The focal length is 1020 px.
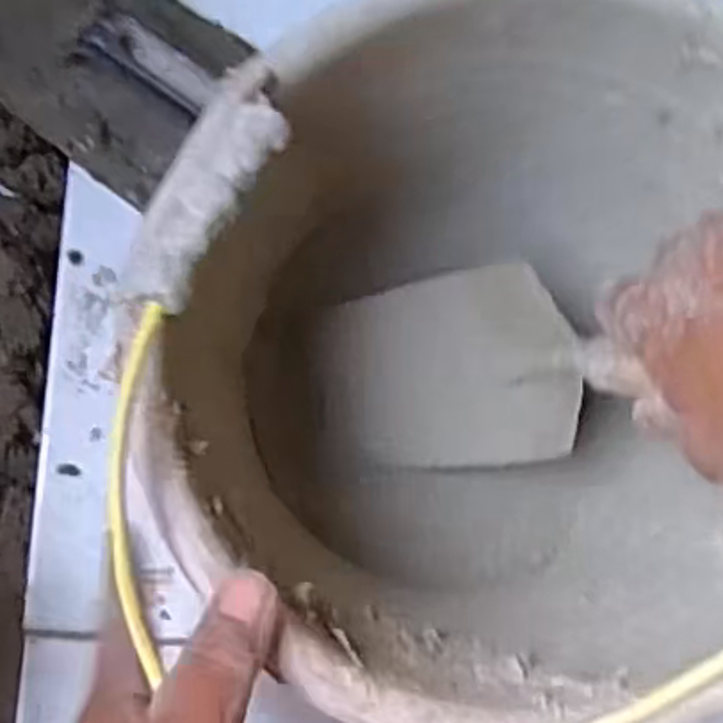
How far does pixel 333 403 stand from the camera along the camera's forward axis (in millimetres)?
505

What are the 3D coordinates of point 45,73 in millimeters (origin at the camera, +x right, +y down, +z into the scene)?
(-174, -159, 540)

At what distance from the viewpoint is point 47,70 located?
540 millimetres

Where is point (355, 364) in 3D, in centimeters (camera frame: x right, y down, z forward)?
(-0.4, 0.1, 49.9)

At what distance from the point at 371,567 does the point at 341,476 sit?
0.04 metres

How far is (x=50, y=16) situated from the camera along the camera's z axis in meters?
0.54

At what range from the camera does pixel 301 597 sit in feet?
1.19

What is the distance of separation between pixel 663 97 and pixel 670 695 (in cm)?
23.0

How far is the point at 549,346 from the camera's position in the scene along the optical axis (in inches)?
18.38

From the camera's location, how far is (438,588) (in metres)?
0.49

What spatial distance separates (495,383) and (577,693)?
0.532 ft

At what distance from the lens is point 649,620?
40.3cm

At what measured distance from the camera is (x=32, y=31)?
0.54 meters

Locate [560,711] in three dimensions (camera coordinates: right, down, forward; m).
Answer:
(0.061, 0.110, 0.342)

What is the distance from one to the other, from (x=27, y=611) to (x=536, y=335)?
28.0cm

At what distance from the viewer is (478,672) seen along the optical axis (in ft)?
1.24
